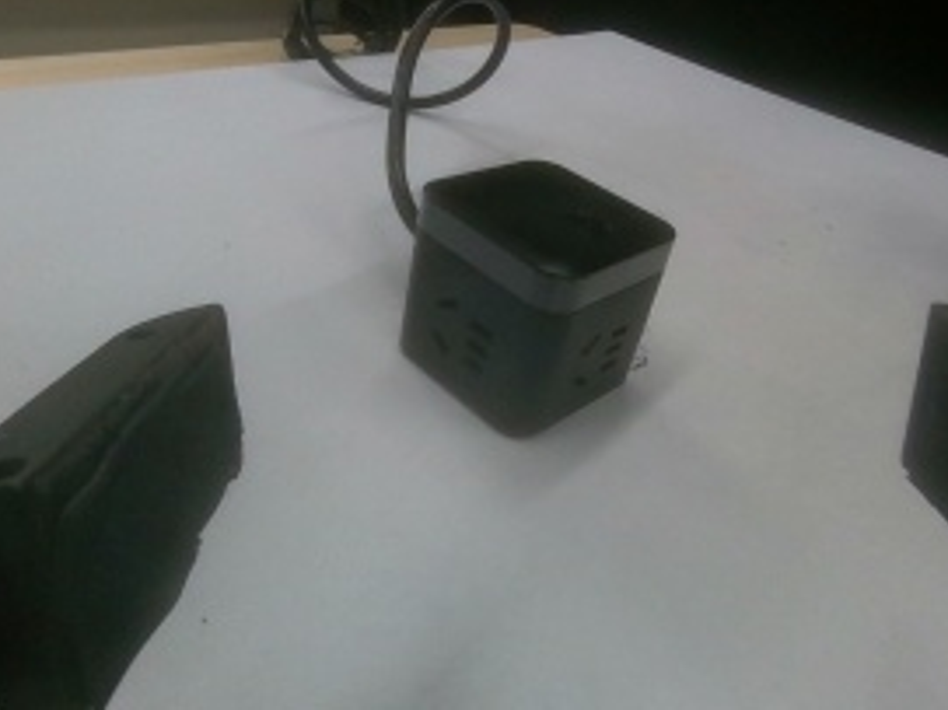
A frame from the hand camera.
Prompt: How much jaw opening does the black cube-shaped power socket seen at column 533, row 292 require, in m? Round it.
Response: Looks like 0.07 m.

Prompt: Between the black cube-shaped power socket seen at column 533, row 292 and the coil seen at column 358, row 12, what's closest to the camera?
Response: The black cube-shaped power socket is in front.

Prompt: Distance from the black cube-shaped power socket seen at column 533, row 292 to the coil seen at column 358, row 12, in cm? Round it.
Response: I get 41 cm.

